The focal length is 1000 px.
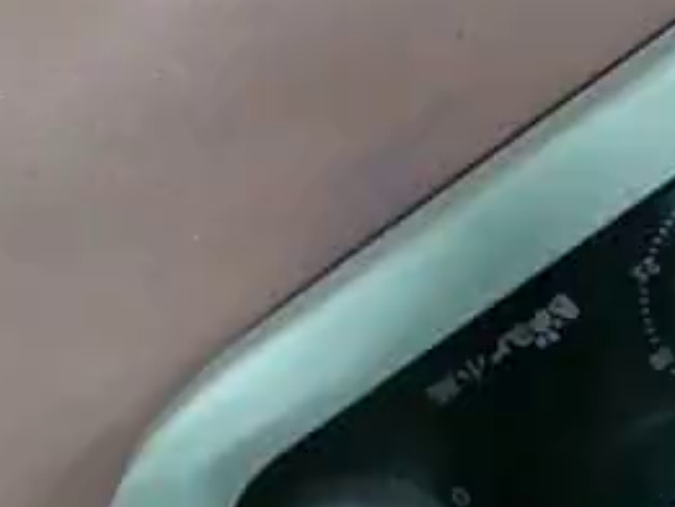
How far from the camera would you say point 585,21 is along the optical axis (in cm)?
21.0

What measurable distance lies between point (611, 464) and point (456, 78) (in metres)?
0.088

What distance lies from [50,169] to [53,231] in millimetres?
14

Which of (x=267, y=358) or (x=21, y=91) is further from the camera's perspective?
(x=21, y=91)

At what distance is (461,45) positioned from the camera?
0.212m

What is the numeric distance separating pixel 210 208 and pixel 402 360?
69 millimetres

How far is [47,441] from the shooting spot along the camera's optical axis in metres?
0.231

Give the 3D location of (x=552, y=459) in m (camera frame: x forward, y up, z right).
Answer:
(0.172, -0.036, 0.038)

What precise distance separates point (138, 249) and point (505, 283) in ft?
0.298

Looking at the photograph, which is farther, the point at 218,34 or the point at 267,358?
the point at 218,34

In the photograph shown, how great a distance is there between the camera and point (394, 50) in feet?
0.699

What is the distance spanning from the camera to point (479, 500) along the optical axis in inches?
6.86

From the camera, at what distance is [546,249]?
0.544 feet

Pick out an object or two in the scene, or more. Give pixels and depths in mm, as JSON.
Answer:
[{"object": "control panel", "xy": [466, 381], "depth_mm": 170}]

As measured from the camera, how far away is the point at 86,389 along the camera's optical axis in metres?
0.229

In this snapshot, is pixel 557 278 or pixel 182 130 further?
pixel 182 130

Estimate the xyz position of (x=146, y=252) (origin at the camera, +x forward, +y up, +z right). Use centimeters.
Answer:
(22.3, 0.0, -4.1)

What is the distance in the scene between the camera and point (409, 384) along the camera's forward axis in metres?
0.171
